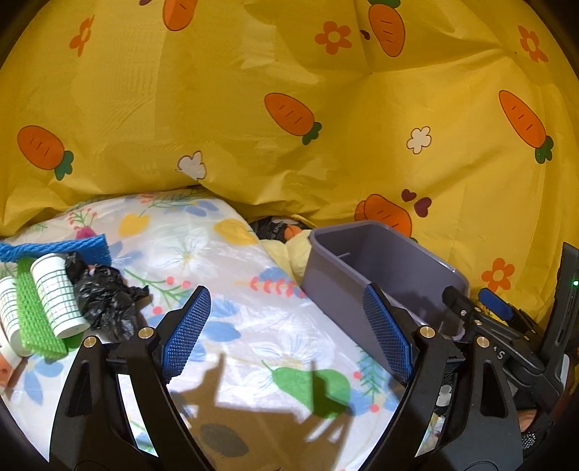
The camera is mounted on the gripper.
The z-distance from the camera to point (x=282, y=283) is 0.298 m.
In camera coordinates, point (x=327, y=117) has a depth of 0.487 m.
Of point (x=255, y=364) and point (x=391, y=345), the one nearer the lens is point (x=391, y=345).
